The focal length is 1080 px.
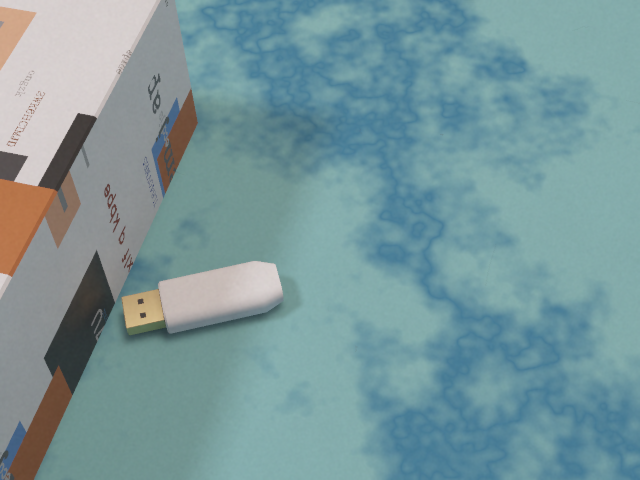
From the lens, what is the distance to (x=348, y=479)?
0.997ft

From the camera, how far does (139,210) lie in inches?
13.66

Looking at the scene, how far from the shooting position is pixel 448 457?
307 millimetres

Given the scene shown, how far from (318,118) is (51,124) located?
0.380 ft

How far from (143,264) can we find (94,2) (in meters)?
0.084

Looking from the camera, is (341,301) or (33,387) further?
(341,301)

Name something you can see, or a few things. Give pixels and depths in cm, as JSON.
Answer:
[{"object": "plug", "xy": [204, 298], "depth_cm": 33.1}]

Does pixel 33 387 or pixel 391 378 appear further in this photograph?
pixel 391 378

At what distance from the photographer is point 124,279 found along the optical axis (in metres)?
0.346

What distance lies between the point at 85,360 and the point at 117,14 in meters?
0.105

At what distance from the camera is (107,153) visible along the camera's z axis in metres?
0.313

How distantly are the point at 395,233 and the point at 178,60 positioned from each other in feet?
0.300

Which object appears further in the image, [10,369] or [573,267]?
[573,267]

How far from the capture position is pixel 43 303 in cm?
29.0

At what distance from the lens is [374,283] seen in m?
0.344

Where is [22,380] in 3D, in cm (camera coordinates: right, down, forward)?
(-7.9, 3.7, 28.7)

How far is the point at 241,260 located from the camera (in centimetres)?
35.1

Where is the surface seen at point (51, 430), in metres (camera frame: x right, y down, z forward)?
(-0.078, 0.055, 0.312)
